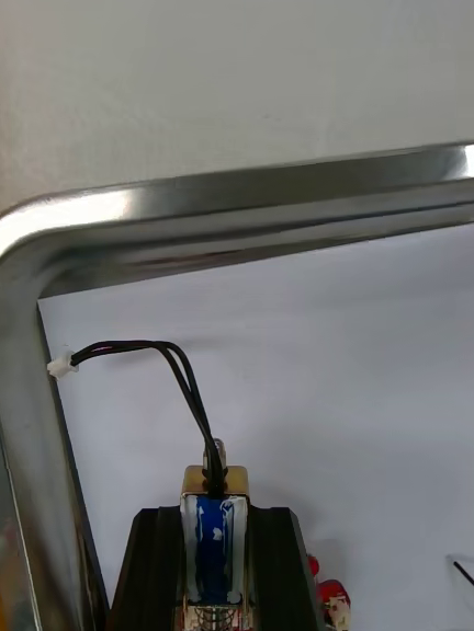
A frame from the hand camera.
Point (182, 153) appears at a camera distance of 15.6 centimeters.
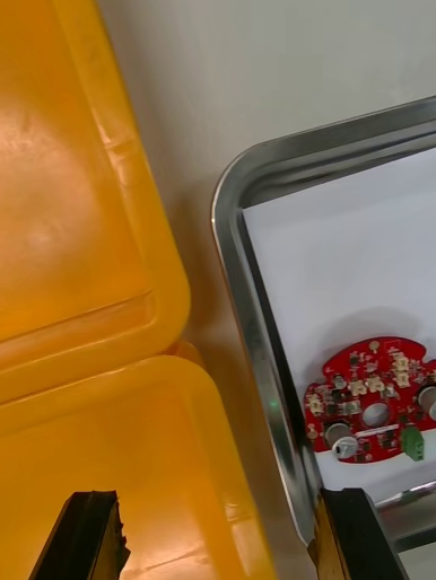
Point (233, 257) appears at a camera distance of 23.5 centimeters.
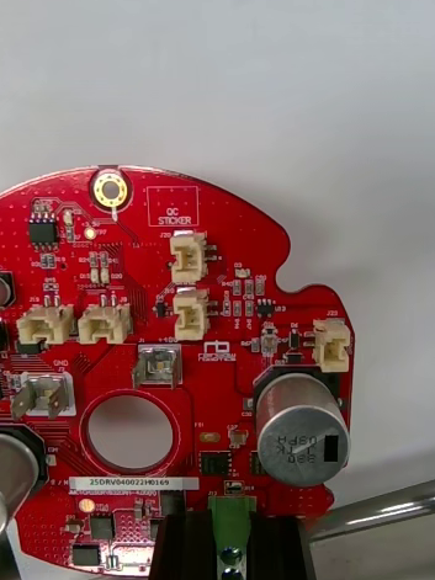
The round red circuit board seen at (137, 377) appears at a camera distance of 9.7 centimeters.
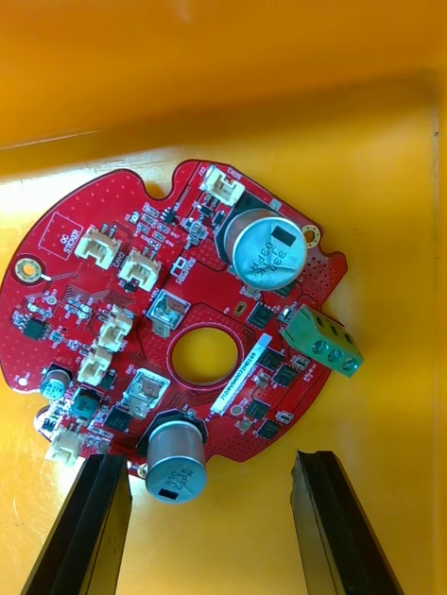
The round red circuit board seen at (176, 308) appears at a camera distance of 8.9 centimeters.
